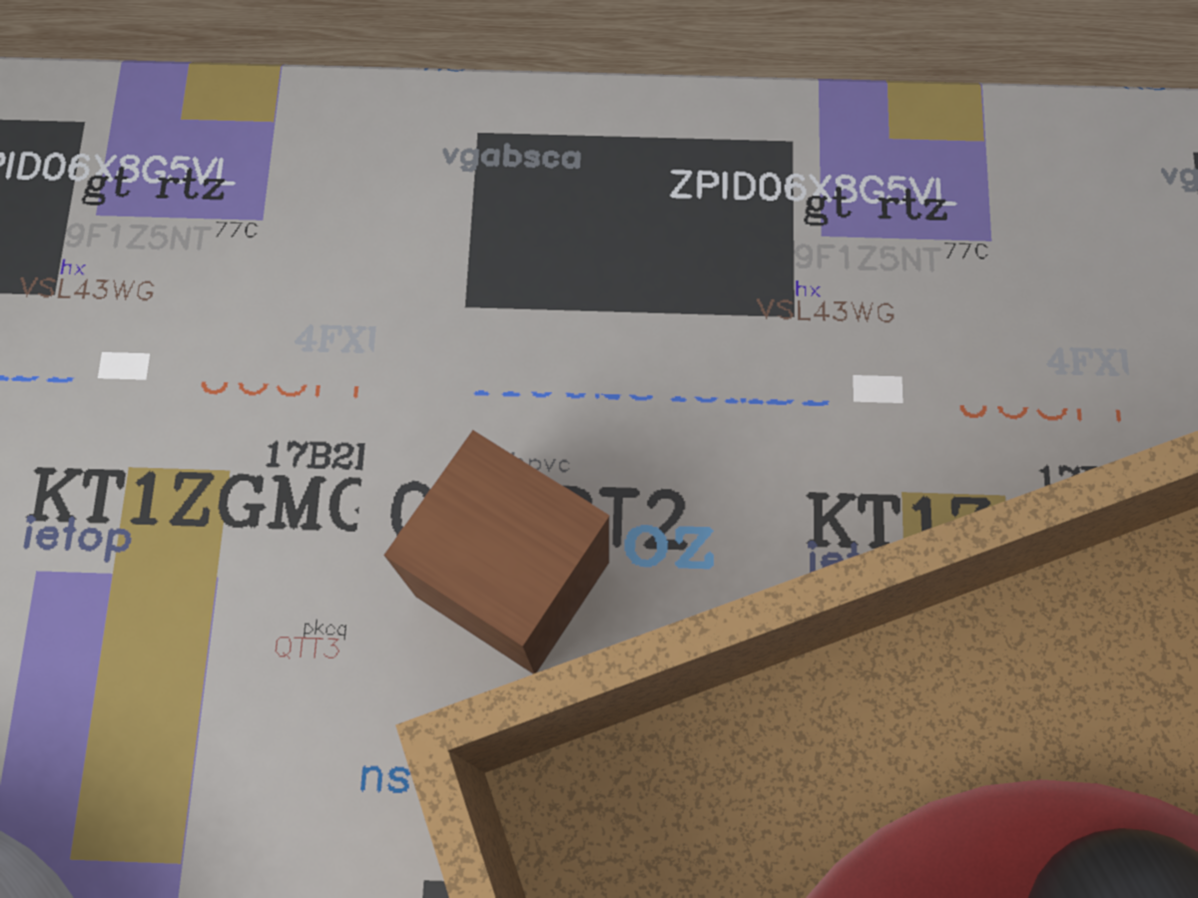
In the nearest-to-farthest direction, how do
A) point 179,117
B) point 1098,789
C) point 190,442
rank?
point 1098,789 → point 190,442 → point 179,117

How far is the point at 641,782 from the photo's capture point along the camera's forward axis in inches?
11.73

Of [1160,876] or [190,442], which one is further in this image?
[190,442]

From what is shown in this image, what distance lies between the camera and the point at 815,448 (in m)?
0.325

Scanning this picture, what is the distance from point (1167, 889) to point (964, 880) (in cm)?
4.7

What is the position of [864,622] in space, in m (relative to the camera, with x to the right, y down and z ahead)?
(0.059, 0.038, 0.285)

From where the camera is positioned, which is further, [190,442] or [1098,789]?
[190,442]

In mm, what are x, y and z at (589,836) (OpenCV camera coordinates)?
(-2, 88, 294)

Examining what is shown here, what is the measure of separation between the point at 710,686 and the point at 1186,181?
18.9 centimetres

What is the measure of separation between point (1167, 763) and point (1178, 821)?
24mm

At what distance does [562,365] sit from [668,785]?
108mm

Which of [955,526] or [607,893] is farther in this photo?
[607,893]

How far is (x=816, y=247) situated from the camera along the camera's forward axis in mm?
341

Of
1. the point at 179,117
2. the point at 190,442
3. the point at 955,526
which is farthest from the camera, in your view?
the point at 179,117

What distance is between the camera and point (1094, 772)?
11.72 inches

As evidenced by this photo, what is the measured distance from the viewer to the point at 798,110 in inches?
13.91

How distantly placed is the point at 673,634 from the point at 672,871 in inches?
3.29

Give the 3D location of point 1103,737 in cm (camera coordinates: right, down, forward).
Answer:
(11.7, 6.7, 30.0)

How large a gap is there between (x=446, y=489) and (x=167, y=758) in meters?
0.099

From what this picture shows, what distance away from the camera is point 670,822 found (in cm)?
29.5

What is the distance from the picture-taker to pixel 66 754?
304mm

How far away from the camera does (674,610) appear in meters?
0.313

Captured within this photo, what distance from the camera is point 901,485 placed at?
1.055ft
